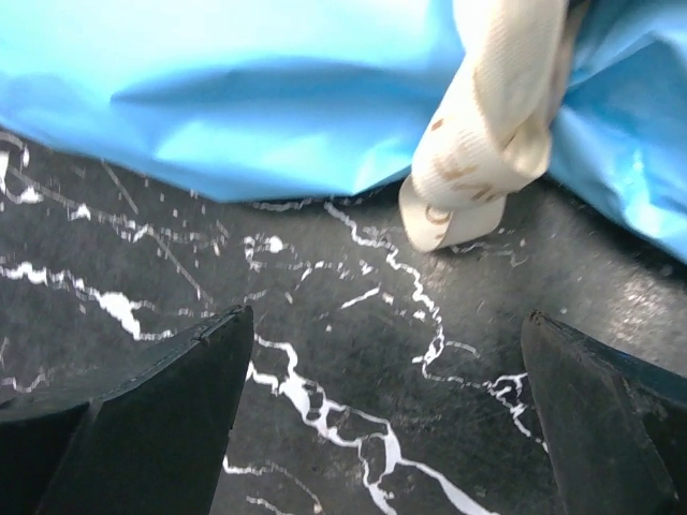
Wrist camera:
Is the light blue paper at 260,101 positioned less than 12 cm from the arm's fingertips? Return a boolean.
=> true
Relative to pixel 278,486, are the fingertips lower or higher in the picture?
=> higher
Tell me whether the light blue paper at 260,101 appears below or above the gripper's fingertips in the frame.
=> above
